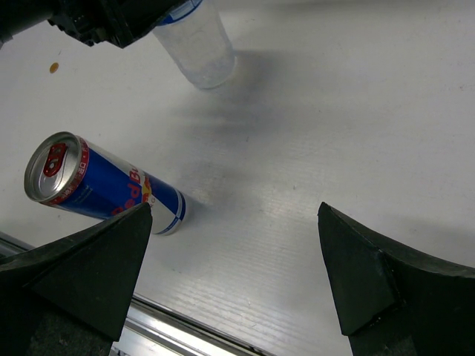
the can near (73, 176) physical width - 4.8 cm
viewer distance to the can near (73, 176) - 18.9 cm
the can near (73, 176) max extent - 13.6 cm
